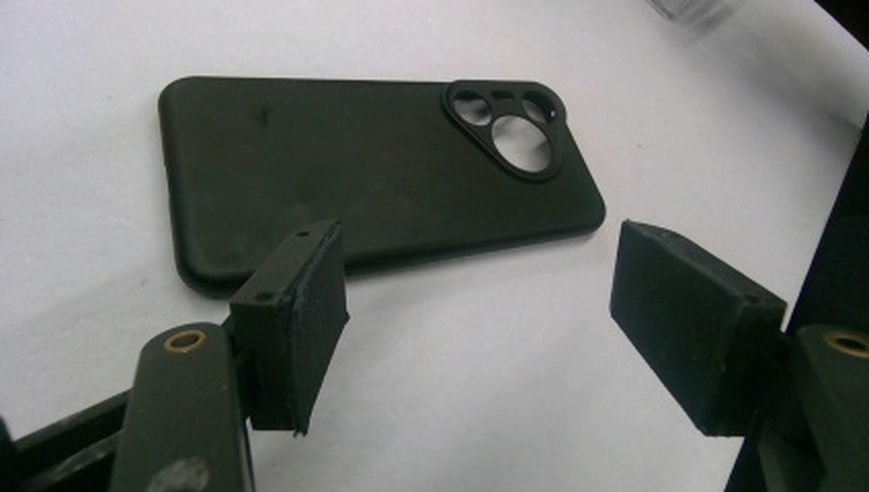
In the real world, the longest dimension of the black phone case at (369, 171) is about 0.161 m.
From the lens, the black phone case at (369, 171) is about 0.157 m away.
